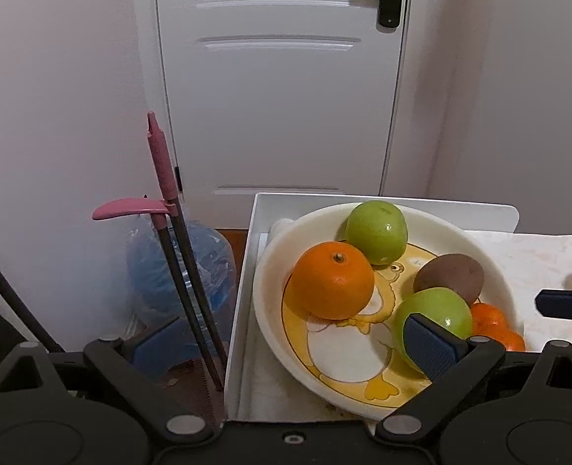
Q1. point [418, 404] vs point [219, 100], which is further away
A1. Point [219, 100]

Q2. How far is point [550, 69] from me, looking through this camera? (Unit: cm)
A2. Around 55.0 cm

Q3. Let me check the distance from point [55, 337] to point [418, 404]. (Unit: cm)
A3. Around 80.9 cm

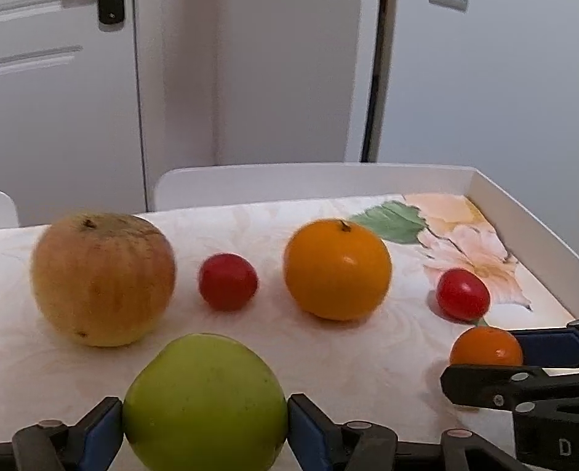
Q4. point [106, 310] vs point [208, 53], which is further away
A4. Point [208, 53]

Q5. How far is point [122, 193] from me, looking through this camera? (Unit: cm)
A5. Around 120.6 cm

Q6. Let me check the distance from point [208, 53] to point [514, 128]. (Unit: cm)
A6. Around 82.4 cm

